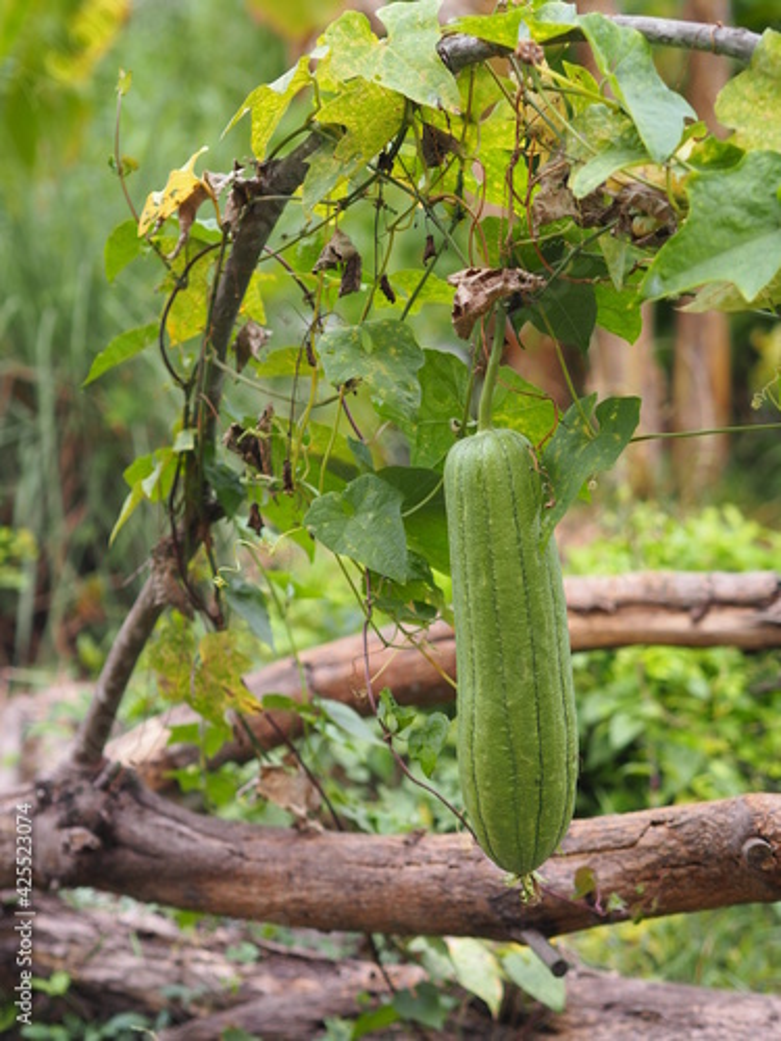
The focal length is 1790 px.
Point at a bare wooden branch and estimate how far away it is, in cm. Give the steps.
Pixel: (221, 340)
Edges: (84, 765), (315, 134)
Span in pixels = sqrt((315 - 84)^2 + (765 - 134)^2) = 672 px
Actual span ≈ 54.5 cm
Distance from the camera = focal length * actual span / span in pixels = 1790 * 54.5 / 672 = 145.2 cm
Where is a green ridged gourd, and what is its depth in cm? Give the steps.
Pixel: (511, 654)
Edges: (490, 429), (527, 871)
Span in pixels = sqrt((527 - 490)^2 + (871 - 429)^2) = 444 px
Actual span ≈ 28.8 cm
Distance from the camera = focal length * actual span / span in pixels = 1790 * 28.8 / 444 = 116.1 cm
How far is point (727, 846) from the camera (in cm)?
140.7
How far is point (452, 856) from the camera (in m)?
1.566
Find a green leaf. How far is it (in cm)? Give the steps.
Pixel: (638, 84)
Edges: (594, 15), (675, 148)
Span in pixels = sqrt((675 - 594)^2 + (148 - 15)^2) = 156 px
Actual span ≈ 9.3 cm
Distance from the camera = focal length * actual span / span in pixels = 1790 * 9.3 / 156 = 106.7 cm
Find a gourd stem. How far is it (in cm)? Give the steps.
Pixel: (492, 371)
Edges: (482, 429), (500, 305)
Span in pixels = sqrt((500 - 482)^2 + (429 - 305)^2) = 125 px
Actual span ≈ 8.5 cm
Distance from the camera = focal length * actual span / span in pixels = 1790 * 8.5 / 125 = 121.7 cm
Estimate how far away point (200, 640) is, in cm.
157.5
